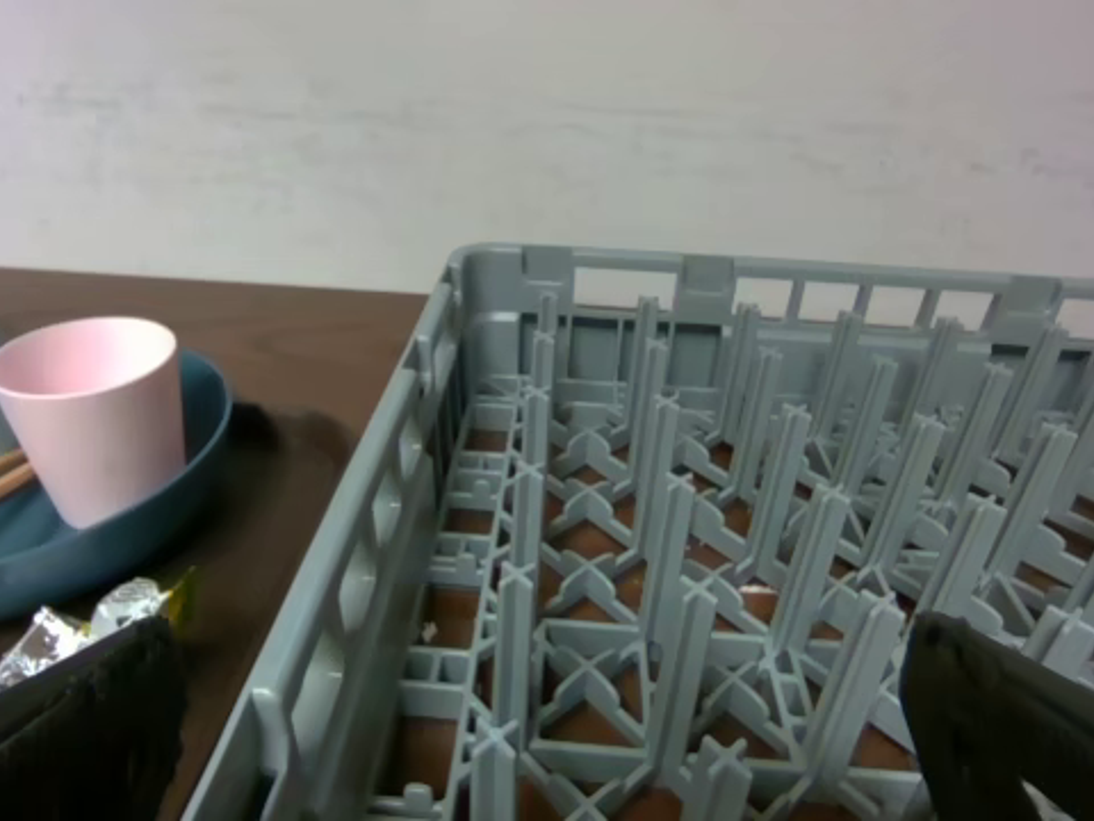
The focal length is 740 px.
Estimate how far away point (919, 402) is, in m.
0.39
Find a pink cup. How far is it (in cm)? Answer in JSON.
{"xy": [55, 363], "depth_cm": 33.5}
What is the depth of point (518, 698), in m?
0.23
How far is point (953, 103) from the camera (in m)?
0.50
